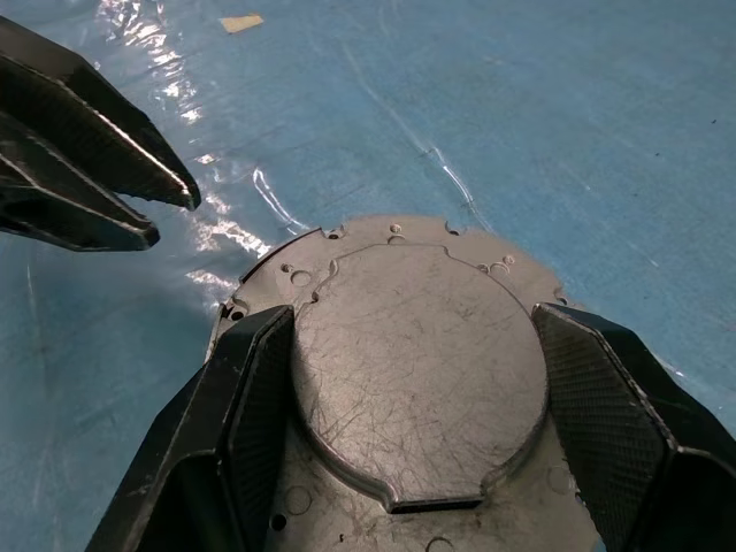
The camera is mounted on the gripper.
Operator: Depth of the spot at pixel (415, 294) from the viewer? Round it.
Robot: Maybe 10 centimeters.
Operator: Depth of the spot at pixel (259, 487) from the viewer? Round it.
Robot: Maybe 7 centimeters.
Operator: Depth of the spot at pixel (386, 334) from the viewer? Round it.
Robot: Maybe 9 centimeters.
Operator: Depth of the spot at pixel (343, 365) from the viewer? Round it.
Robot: Maybe 9 centimeters.
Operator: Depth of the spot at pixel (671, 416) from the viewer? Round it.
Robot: Maybe 6 centimeters.
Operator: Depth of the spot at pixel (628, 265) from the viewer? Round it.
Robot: Maybe 15 centimeters.
